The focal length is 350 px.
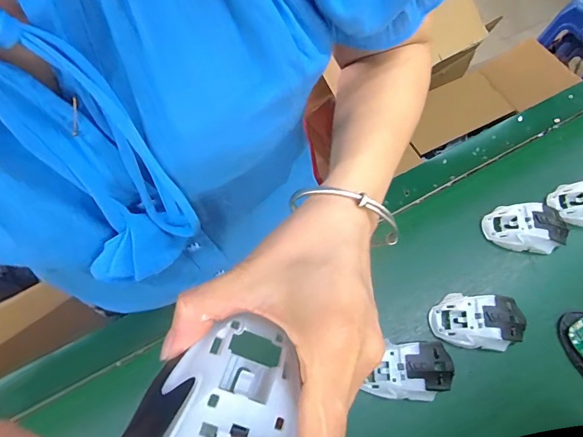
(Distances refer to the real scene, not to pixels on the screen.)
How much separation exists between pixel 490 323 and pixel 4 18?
18.64 inches

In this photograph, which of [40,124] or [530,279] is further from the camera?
[530,279]

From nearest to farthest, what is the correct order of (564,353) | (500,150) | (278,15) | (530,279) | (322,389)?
(322,389)
(278,15)
(564,353)
(530,279)
(500,150)

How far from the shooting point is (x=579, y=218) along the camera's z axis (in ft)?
1.53

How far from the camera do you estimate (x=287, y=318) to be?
0.15 m

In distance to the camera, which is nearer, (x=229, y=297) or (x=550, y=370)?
(x=229, y=297)

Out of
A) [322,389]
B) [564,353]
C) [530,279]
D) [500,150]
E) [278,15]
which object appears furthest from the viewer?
[500,150]

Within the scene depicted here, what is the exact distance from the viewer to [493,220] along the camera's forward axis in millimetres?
485

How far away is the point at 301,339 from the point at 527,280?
446mm

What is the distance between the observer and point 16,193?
0.16 m

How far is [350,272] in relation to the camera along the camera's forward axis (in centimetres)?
15.8

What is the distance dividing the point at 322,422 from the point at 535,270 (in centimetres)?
46.9

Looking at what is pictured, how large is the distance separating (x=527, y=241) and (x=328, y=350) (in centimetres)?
44.1

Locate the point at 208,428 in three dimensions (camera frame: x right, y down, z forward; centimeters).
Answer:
(-3.0, 7.8, 13.6)

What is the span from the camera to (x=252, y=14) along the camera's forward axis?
0.497 feet

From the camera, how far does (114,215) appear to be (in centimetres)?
19.5

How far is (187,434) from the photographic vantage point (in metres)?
0.14

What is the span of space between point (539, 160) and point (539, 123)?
0.06 meters

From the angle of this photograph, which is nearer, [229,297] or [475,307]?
[229,297]

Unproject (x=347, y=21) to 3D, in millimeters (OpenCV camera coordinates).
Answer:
(28, -97, 173)

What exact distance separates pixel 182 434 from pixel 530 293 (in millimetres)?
463

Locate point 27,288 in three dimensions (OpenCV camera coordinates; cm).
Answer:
(-39.8, 10.7, 58.4)

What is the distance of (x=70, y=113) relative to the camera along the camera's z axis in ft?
0.53
